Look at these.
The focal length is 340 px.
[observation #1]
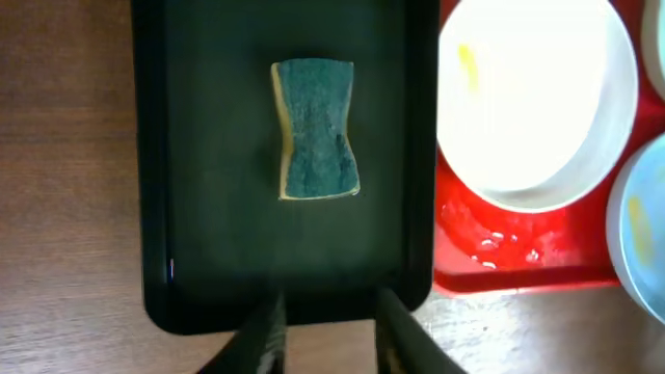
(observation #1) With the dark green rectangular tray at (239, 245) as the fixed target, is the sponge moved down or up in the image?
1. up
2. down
2

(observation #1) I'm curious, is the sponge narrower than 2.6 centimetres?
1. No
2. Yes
1

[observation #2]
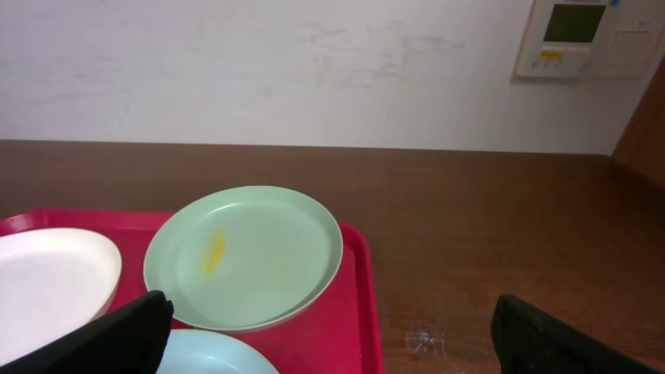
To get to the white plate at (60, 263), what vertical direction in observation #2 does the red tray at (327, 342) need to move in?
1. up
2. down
1

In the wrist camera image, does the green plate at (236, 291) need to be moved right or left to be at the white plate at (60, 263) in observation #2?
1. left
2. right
1

